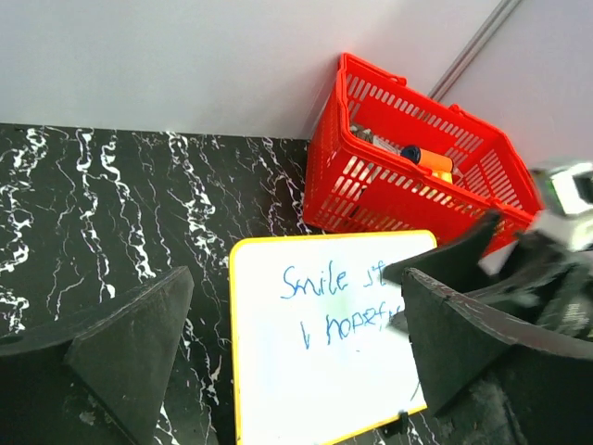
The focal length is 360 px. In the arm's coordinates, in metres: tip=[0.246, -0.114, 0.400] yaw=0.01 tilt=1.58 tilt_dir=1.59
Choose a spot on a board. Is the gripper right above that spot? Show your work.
Board: pixel (321, 375)
Spot straight below the gripper: (161, 441)
Error right in the picture ≈ 0.175 m
Error up in the picture ≈ 0.079 m
Picture right, in the arm's axes = (cos(yaw), sin(yaw)) = (cos(0.01), sin(0.01)) = (1.000, 0.010)
Picture up, in the arm's axes = (-sin(yaw), cos(yaw)) = (-0.010, 1.000)
Move = error right · picture right + error up · picture up = 0.175 · (1.000, 0.010) + 0.079 · (-0.010, 1.000) = (0.174, 0.081) m
Target = tip + move = (0.246, -0.114) + (0.174, 0.081) = (0.420, -0.033) m
Length of the move = √(0.174² + 0.081²) = 0.192 m
Lined up (within 0.02 m)? 0.192 ≥ 0.02, so no
